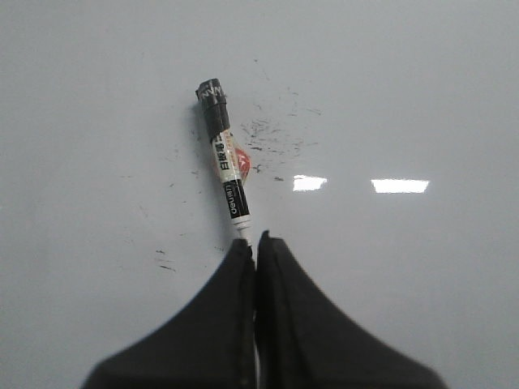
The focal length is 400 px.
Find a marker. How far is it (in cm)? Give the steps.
Pixel: (209, 93)
Edge pixels: (206, 81), (251, 241)
Size in pixels = √((251 − 206)² + (241 − 81)²) = 166 px
Real size ≈ 13.0 cm
Depth = focal length × real size ÷ size in pixels = 400 × 13.0 ÷ 166 = 31.3 cm
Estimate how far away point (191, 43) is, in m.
0.334
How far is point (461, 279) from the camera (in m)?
0.325
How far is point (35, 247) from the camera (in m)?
0.321
